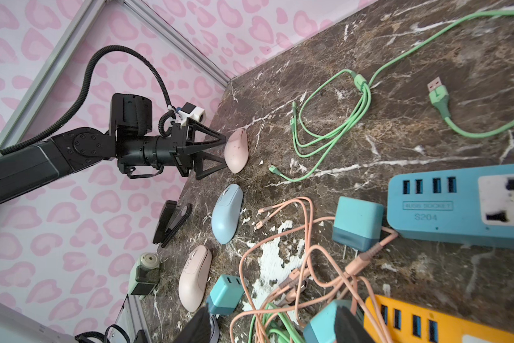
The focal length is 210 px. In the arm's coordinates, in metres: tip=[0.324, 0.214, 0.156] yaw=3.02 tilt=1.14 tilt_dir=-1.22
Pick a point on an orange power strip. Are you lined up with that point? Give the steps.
Orange power strip: at (432, 336)
Going straight down, the gripper lands at: (373, 295)
Gap right in the picture ≈ 0.033 m
Gap up in the picture ≈ -0.023 m
Picture right, in the arm's axes = (cos(yaw), sin(yaw)) = (cos(3.02), sin(3.02)) = (-0.993, 0.121)
Picture up, in the arm's axes = (-sin(yaw), cos(yaw)) = (-0.121, -0.993)
Move = gap right × picture right + gap up × picture up = 0.033 × (-0.993, 0.121) + (-0.023) × (-0.121, -0.993) = (-0.030, 0.027) m
Goal = tip + move = (0.324, 0.214) + (-0.030, 0.027) = (0.294, 0.241) m
Distance to move = √((-0.030)² + 0.027²) = 0.040 m
Lined up (within 0.02 m)? 0.040 ≥ 0.02, so no
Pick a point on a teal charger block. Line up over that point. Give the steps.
Teal charger block: at (358, 217)
Going straight down, the gripper lands at: (373, 295)
Gap right in the picture ≈ -0.004 m
Gap up in the picture ≈ 0.065 m
Picture right, in the arm's axes = (cos(yaw), sin(yaw)) = (cos(3.02), sin(3.02)) = (-0.993, 0.121)
Picture up, in the arm's axes = (-sin(yaw), cos(yaw)) = (-0.121, -0.993)
Move = gap right × picture right + gap up × picture up = -0.004 × (-0.993, 0.121) + 0.065 × (-0.121, -0.993) = (-0.004, -0.065) m
Goal = tip + move = (0.324, 0.214) + (-0.004, -0.065) = (0.320, 0.149) m
Distance to move = √((-0.004)² + (-0.065)²) = 0.065 m
Lined up before moving (within 0.02 m)? 0.065 ≥ 0.02, so no
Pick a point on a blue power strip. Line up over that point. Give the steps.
Blue power strip: at (500, 206)
Going straight down, the gripper lands at: (373, 295)
Gap right in the picture ≈ 0.094 m
Gap up in the picture ≈ 0.051 m
Picture right, in the arm's axes = (cos(yaw), sin(yaw)) = (cos(3.02), sin(3.02)) = (-0.993, 0.121)
Picture up, in the arm's axes = (-sin(yaw), cos(yaw)) = (-0.121, -0.993)
Move = gap right × picture right + gap up × picture up = 0.094 × (-0.993, 0.121) + 0.051 × (-0.121, -0.993) = (-0.100, -0.039) m
Goal = tip + move = (0.324, 0.214) + (-0.100, -0.039) = (0.224, 0.175) m
Distance to move = √((-0.100)² + (-0.039)²) = 0.107 m
Lined up before moving (within 0.02 m)? 0.107 ≥ 0.02, so no
